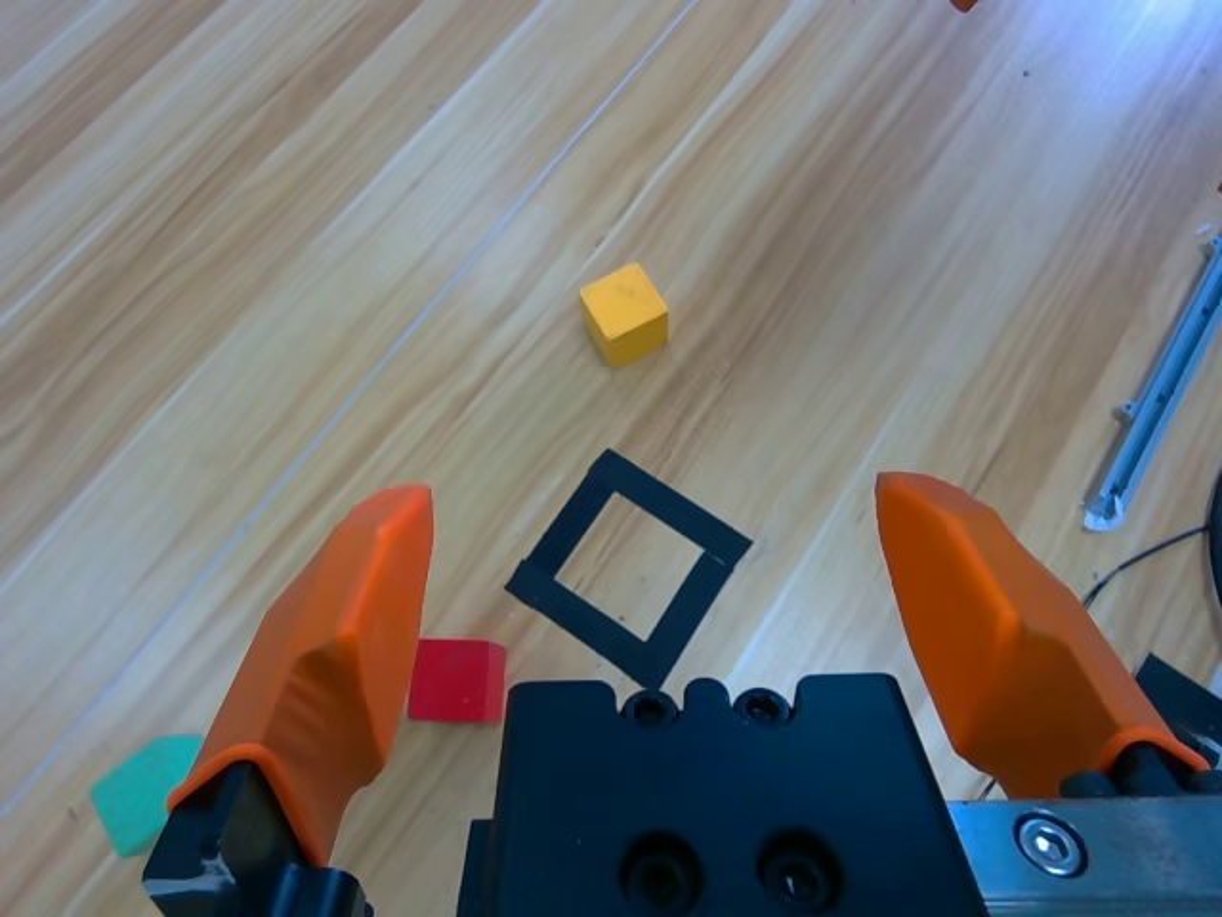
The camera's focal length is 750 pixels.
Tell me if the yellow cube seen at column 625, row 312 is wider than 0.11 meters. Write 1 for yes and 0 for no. 0
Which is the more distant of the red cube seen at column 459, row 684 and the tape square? The tape square.
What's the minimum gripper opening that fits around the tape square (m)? 0.101 meters.
